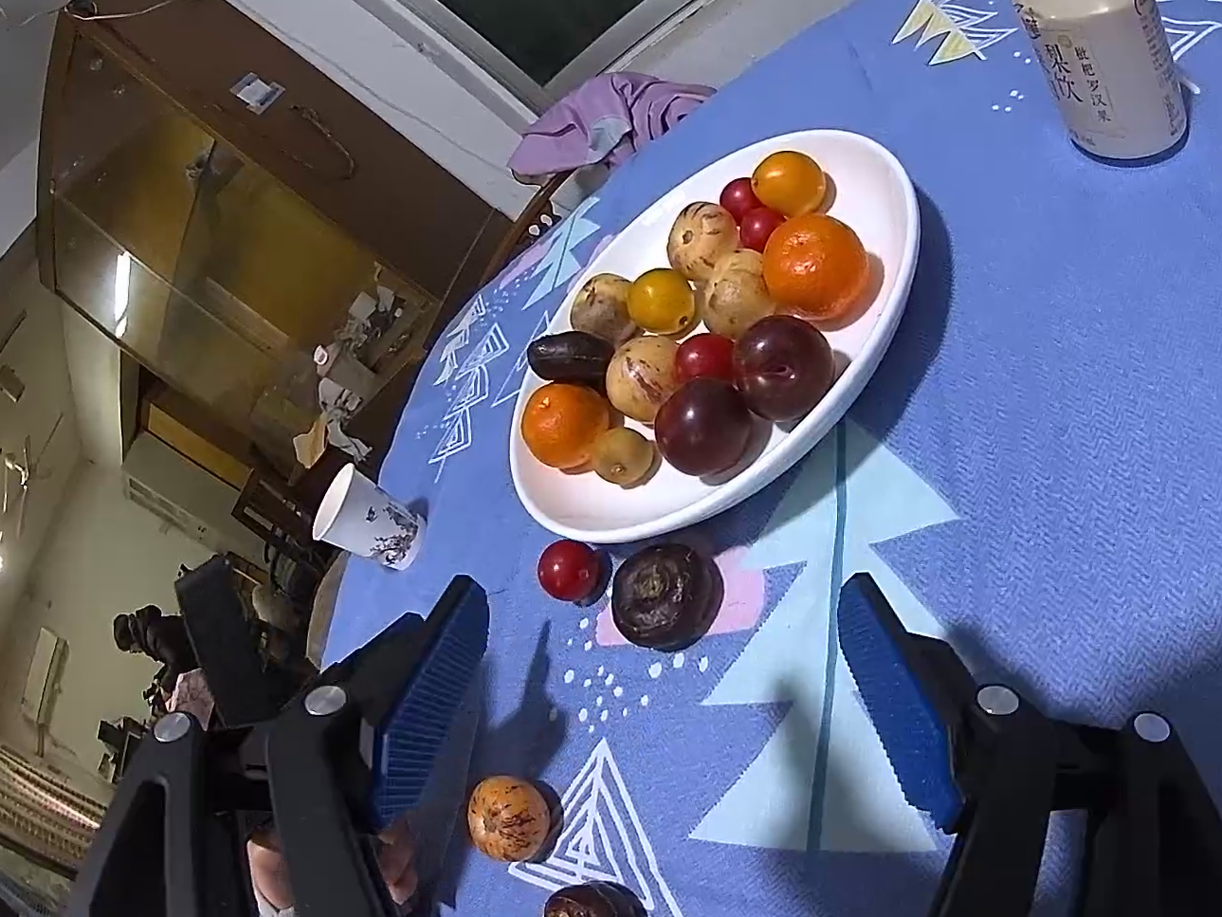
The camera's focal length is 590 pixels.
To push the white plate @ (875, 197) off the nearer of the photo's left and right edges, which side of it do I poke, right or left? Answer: left
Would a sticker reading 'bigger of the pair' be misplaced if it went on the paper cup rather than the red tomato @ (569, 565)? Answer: no
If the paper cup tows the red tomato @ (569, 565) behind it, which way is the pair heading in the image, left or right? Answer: left
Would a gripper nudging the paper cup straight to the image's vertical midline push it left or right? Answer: right
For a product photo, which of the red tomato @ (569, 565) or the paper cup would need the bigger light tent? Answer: the paper cup
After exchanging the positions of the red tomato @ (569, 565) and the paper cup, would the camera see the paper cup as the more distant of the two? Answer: no
